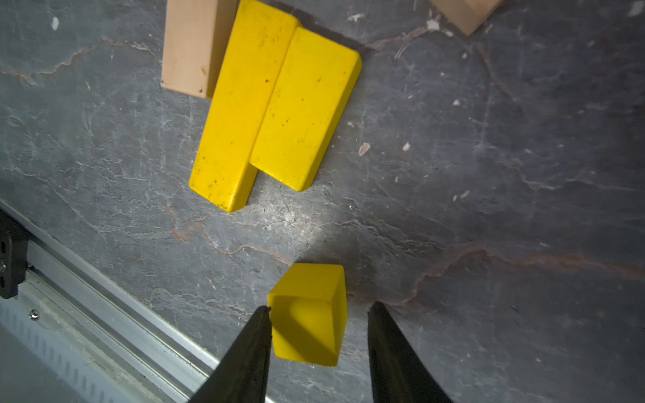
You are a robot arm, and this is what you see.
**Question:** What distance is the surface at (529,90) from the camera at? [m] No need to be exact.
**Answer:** Around 0.09 meters

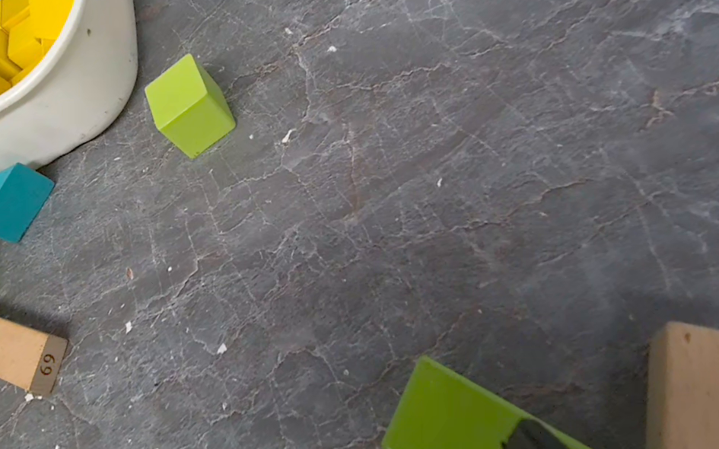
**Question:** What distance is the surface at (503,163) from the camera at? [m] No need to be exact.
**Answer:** Around 0.21 meters

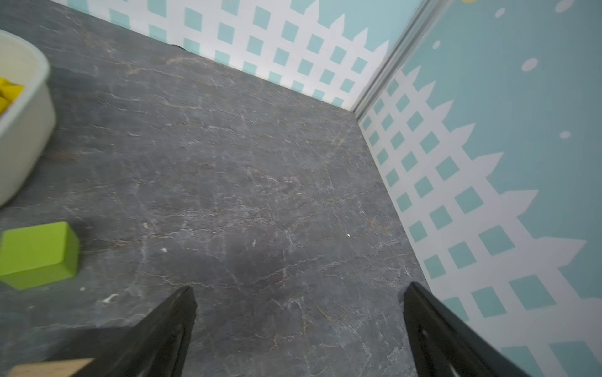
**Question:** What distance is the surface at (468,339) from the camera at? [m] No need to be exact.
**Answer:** Around 0.06 meters

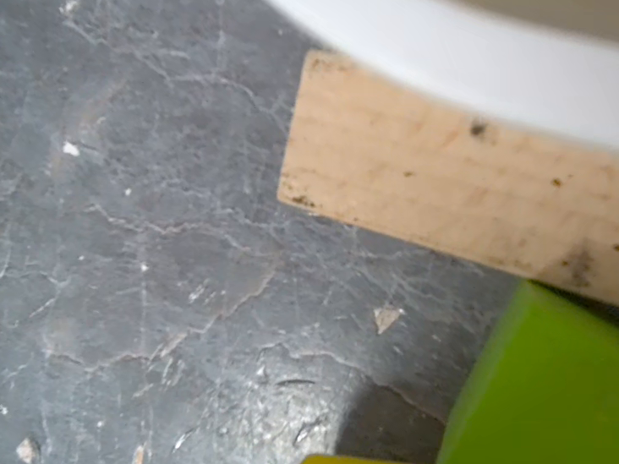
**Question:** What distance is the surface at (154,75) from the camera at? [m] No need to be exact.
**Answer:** Around 0.12 meters

